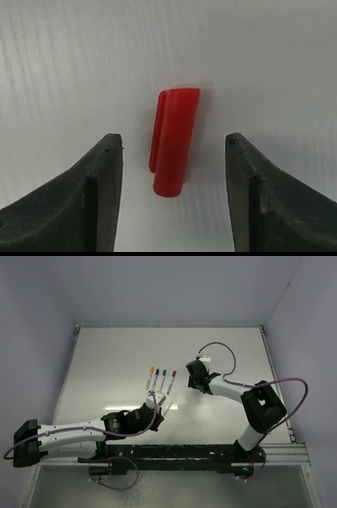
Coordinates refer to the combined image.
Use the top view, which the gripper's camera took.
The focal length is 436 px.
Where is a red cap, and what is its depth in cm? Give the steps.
Pixel: (175, 141)
Edges: (162, 196), (180, 87)
Apparent size = sqrt((180 - 162)^2 + (196 - 87)^2) = 110 px
Actual size ≈ 4.1 cm
Distance from the camera = focal length * actual size / apparent size = 436 * 4.1 / 110 = 16.3 cm
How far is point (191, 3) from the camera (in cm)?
15.6
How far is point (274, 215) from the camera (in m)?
0.08
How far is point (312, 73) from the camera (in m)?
0.16
